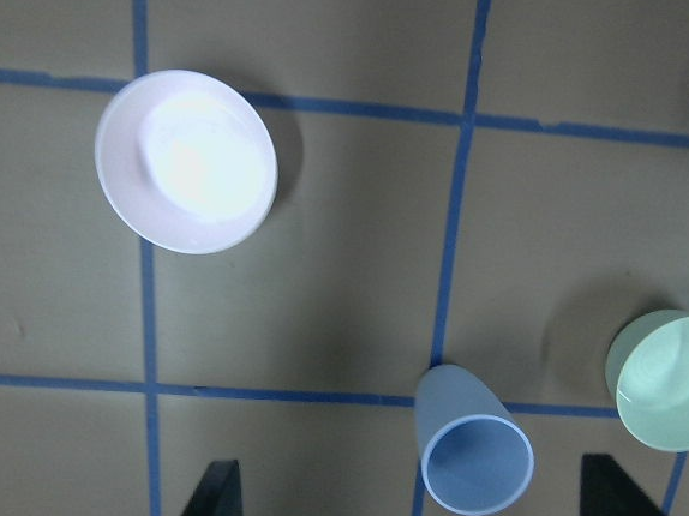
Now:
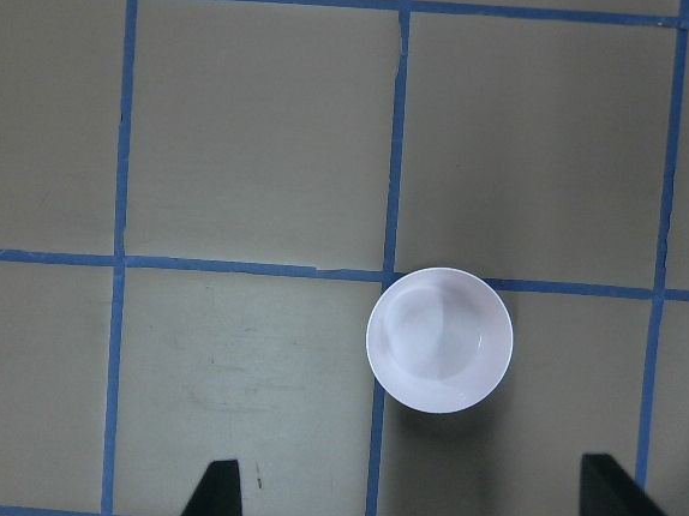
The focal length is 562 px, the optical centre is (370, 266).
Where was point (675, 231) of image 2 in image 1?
[491, 40]
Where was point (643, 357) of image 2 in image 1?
[448, 192]
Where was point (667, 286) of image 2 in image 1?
[479, 109]
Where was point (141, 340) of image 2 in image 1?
out of view
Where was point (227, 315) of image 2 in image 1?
out of view
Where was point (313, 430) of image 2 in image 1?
[69, 271]
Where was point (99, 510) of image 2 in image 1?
out of view
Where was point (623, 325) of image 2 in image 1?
[426, 155]
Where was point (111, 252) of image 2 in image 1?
out of view
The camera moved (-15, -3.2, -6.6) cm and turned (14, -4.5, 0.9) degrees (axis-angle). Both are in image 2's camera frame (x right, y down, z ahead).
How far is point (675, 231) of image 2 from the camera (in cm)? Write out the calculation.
Same point in image 1: (491, 40)
Lens distortion: small
Without the rotation = (491, 40) rotated by (-14, 4.5, -0.9) degrees = (526, 183)
Disparity in x = 526 - 675 = -149 px
Pixels from centre = 526 - 370 = 156 px
Depth = (focal length × move right - pixels from centre × move ahead) / disparity = (562 × (-15) - 156 × (-6.6)) / (-149) = (-8430 - (-1029.6)) / (-149) = -7400.4 / (-149) = 49.7 cm
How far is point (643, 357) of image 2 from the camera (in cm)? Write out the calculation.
Same point in image 1: (448, 192)
Lens distortion: small
Without the rotation = (448, 192) rotated by (-14, 4.5, -0.9) degrees = (493, 328)
Disparity in x = 493 - 643 = -150 px
Pixels from centre = 493 - 370 = 123 px
Depth = (focal length × move right - pixels from centre × move ahead) / disparity = (562 × (-15) - 123 × (-6.6)) / (-150) = (-8430 - (-811.8)) / (-150) = -7618.2 / (-150) = 50.8 cm
